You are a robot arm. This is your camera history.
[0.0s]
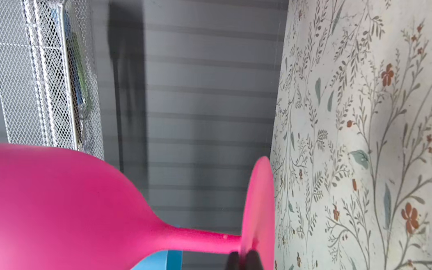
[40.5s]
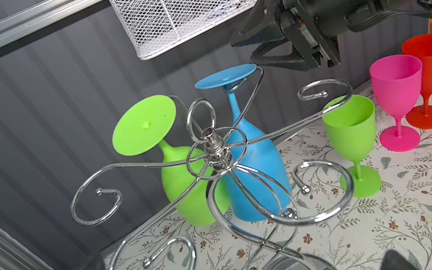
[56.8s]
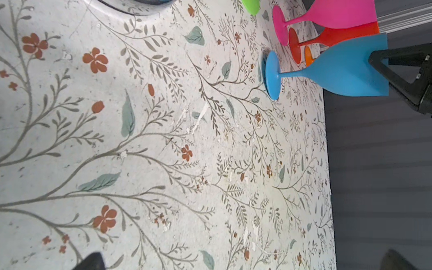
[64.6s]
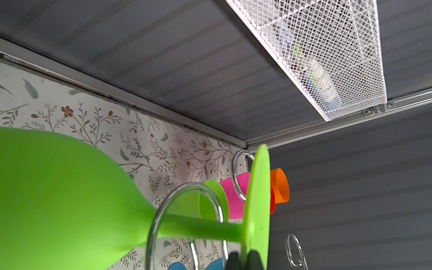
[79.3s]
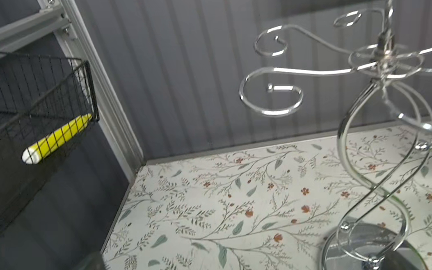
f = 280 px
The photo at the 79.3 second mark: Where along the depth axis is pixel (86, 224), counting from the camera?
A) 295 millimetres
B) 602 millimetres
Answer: B
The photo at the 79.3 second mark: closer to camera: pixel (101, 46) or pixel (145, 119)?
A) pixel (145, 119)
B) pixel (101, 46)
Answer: B
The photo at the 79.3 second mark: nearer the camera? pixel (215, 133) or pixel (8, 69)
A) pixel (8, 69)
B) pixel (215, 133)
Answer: A
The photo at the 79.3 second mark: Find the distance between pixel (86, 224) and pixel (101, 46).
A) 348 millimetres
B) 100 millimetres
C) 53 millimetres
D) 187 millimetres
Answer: A
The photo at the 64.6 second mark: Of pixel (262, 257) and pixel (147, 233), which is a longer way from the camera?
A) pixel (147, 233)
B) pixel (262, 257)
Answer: A
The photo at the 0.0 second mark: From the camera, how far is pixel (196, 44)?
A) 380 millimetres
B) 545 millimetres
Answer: B
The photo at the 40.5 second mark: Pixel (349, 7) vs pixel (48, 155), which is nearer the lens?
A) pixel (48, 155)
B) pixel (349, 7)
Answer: B
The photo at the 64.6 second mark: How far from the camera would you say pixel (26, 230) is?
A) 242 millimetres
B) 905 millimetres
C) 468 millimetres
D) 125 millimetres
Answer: D
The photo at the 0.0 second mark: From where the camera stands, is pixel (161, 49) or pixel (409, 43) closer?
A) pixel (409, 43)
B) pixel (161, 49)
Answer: A
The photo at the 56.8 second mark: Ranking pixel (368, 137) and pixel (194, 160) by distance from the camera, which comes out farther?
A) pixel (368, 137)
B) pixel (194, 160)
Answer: A
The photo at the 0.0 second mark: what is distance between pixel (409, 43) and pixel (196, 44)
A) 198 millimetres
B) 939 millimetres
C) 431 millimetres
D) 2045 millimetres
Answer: C
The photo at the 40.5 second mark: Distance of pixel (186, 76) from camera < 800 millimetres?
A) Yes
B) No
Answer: A
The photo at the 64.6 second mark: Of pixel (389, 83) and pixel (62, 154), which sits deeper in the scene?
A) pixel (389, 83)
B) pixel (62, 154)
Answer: A
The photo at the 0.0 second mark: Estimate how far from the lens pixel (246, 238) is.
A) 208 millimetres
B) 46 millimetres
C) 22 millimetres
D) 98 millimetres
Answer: D
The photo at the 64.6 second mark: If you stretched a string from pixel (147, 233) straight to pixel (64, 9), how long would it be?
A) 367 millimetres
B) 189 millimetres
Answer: A
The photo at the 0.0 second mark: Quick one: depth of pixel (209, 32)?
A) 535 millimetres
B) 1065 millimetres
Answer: A
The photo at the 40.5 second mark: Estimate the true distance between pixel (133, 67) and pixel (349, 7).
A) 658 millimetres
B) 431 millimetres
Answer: B
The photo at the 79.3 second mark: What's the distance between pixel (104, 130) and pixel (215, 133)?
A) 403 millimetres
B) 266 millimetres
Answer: B
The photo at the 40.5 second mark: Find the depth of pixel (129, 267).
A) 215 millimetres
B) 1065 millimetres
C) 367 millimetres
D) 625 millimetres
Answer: D
